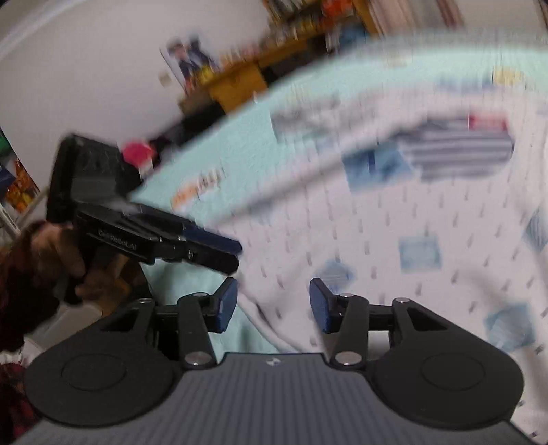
i need the depth for the spot at x=141, y=51
No need to be exact.
Answer: Roughly 148 cm
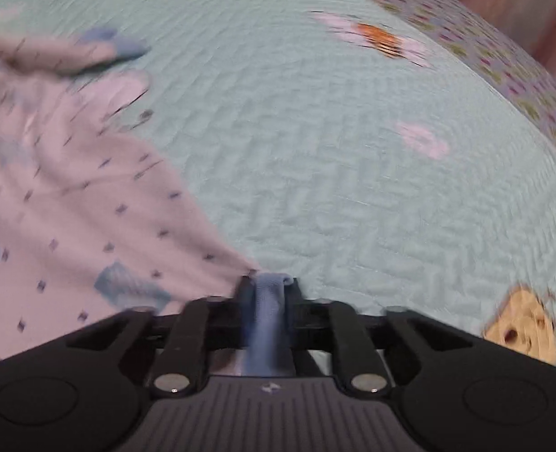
i need the depth for the spot at x=150, y=418
No need to be exact.
Answer: Roughly 5 cm
